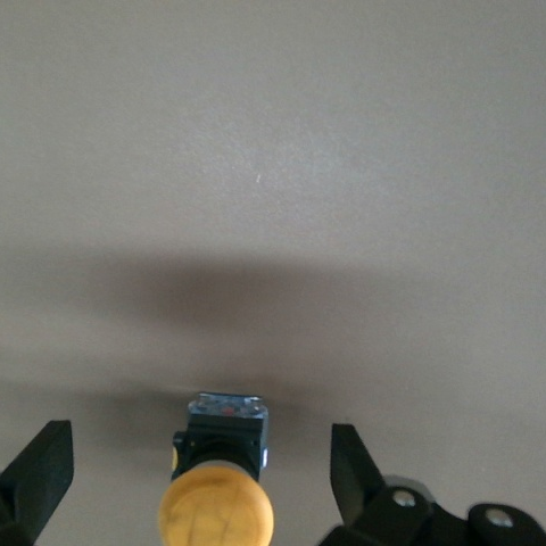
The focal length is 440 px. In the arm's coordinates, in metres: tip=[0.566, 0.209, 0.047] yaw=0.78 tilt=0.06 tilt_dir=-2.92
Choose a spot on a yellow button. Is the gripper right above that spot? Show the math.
Yellow button: pixel (215, 512)
Where the gripper would land: (217, 385)
Error right in the picture: about 0.005 m
Error up in the picture: about -0.016 m
Picture right, in the arm's axes = (cos(yaw), sin(yaw)) = (cos(0.78), sin(0.78)) = (0.711, 0.703)
Picture up, in the arm's axes = (-sin(yaw), cos(yaw)) = (-0.703, 0.711)
Move = error right * picture right + error up * picture up = 0.005 * (0.711, 0.703) + (-0.016) * (-0.703, 0.711) = (0.015, -0.008) m
New position = tip + move = (0.566, 0.209) + (0.015, -0.008) = (0.581, 0.201) m
Length of the move = sqrt(0.015^2 + (-0.008)^2) = 0.017 m
Lined up (within 0.02 m)? 0.017 < 0.02, so yes
